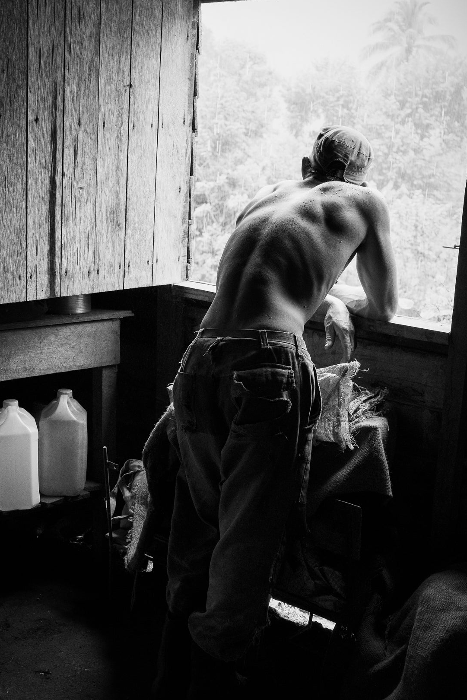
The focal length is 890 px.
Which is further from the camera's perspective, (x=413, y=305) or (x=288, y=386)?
(x=413, y=305)

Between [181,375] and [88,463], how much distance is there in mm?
1463

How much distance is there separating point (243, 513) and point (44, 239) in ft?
5.00

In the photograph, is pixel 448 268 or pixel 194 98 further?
pixel 194 98

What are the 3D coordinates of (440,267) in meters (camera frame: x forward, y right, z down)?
(3.67, 0.85, -0.34)

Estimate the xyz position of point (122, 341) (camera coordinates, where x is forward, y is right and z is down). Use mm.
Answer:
(4875, -613, -48)

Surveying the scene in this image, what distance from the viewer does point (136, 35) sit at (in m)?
3.99

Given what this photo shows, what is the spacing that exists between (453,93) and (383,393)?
123cm

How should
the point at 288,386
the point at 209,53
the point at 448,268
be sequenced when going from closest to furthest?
the point at 288,386
the point at 448,268
the point at 209,53

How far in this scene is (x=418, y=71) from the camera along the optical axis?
3.64 m

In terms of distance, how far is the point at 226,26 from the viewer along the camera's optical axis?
14.0 feet

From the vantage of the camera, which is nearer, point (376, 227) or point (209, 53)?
point (376, 227)

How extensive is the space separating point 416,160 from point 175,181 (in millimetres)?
1221

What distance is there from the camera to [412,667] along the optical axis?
2.98 metres

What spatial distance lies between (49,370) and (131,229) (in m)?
0.76

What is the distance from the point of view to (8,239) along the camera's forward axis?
12.0ft

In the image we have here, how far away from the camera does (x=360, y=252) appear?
3.50m

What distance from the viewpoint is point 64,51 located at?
3705mm

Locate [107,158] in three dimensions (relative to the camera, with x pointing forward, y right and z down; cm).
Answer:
(397, -56, -85)

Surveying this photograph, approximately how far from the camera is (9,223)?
3.64 metres

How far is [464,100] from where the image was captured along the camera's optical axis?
352 cm

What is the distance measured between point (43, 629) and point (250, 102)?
2602 millimetres

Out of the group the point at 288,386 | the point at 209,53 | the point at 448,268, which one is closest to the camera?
the point at 288,386
